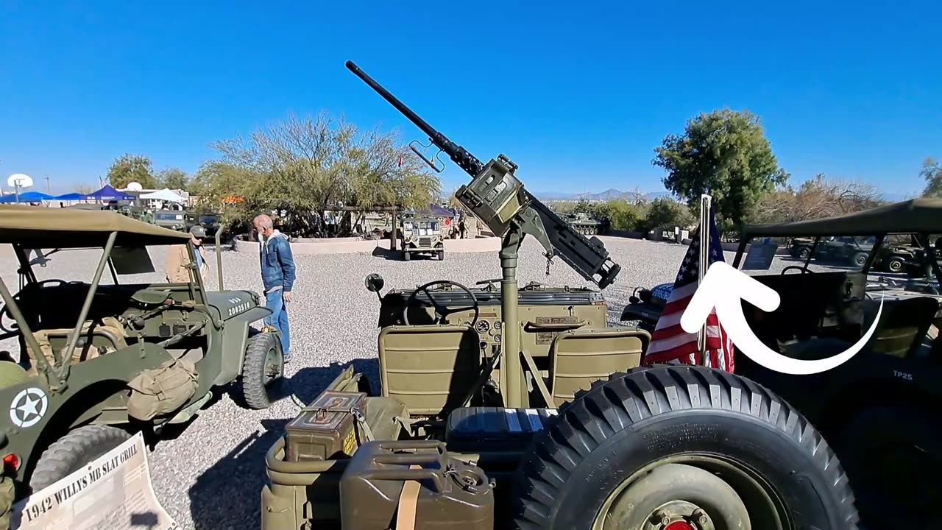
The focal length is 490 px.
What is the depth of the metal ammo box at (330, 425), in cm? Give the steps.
Endpoints: (284, 429), (357, 429)
Physical size ≈ 28.6 cm
Size in the image = 357 − 284 = 73 px
Distance = focal length × physical size ÷ size in the image = 490 × 28.6 ÷ 73 = 192.0 cm
